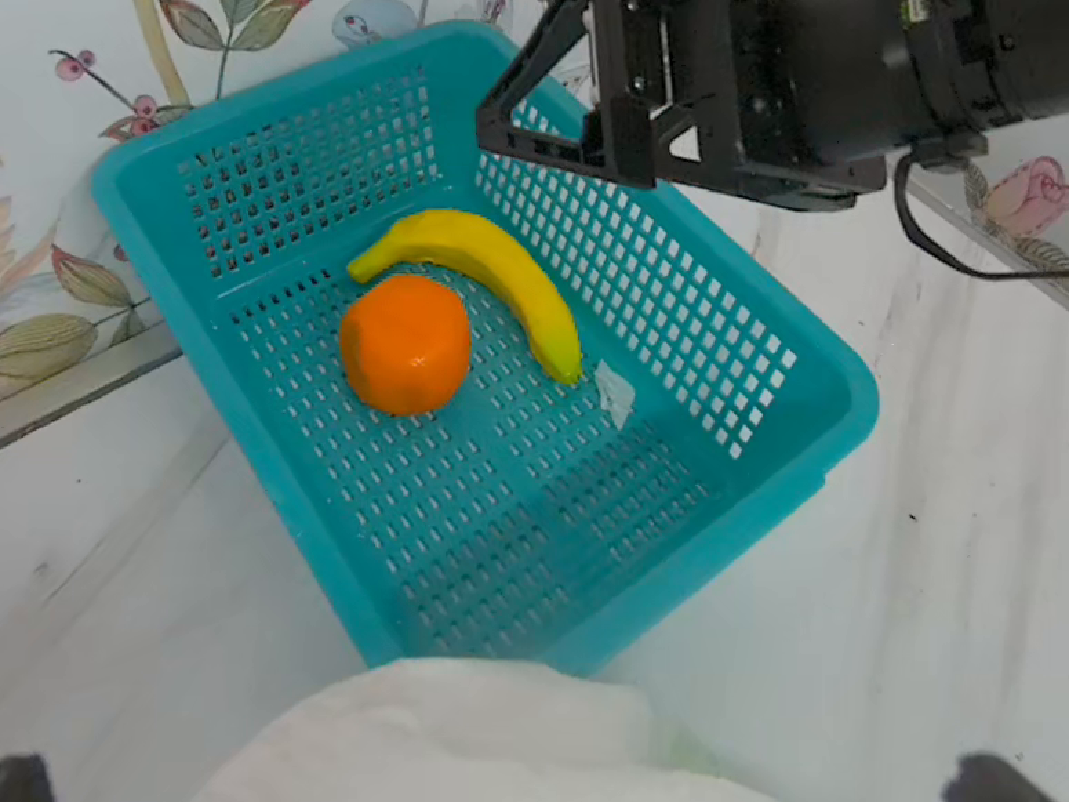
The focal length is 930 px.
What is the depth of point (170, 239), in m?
0.53
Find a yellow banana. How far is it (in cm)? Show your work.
Position in the image: (462, 243)
Endpoints: (387, 233), (576, 326)
Apparent size = √((576 - 387)² + (326 - 233)²) = 211 px
Physical size ≈ 13.2 cm
Depth = focal length × physical size / apparent size = 930 × 13.2 / 211 = 58.2 cm
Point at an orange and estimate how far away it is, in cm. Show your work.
Position in the image: (407, 340)
Endpoints: (340, 345), (471, 345)
Apparent size = 471 - 340 = 131 px
Physical size ≈ 7.1 cm
Depth = focal length × physical size / apparent size = 930 × 7.1 / 131 = 50.4 cm
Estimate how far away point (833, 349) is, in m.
0.45
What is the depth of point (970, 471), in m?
0.53
